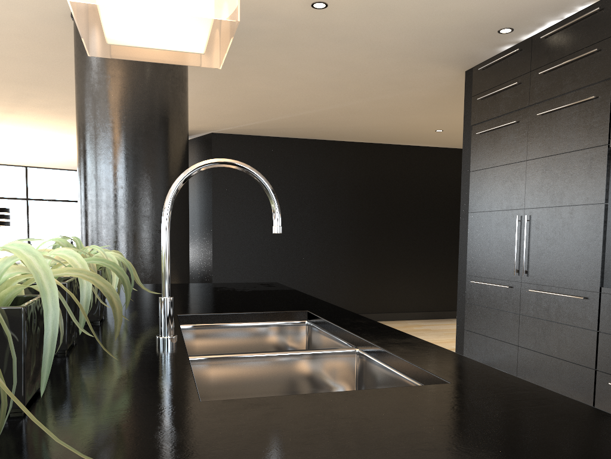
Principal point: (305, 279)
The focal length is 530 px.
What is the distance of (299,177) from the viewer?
772 cm

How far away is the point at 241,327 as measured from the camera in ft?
5.55

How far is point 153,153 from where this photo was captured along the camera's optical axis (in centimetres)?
356

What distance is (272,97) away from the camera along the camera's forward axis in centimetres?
543

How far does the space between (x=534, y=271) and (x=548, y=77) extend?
1304 mm

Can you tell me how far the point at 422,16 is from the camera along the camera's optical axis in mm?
3404

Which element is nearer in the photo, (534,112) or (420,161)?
(534,112)

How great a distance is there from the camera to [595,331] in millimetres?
3180

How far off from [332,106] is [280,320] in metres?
4.57

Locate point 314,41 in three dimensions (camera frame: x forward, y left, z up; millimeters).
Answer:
(3865, -63, 1747)

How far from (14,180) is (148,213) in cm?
931

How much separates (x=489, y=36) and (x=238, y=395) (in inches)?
138

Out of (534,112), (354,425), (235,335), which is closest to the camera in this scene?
(354,425)

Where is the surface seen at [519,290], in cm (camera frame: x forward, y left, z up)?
(384, -156, -7)

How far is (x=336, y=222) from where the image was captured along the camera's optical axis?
26.0 ft

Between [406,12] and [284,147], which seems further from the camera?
[284,147]

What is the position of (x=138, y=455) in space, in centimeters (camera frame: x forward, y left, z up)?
(59, 19, -20)

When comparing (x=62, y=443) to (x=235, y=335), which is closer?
(x=62, y=443)

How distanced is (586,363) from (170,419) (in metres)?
3.20

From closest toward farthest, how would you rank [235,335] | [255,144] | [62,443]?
[62,443]
[235,335]
[255,144]

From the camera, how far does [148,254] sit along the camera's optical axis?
11.8 feet

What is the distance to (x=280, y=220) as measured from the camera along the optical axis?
1239mm

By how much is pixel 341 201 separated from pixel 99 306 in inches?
263
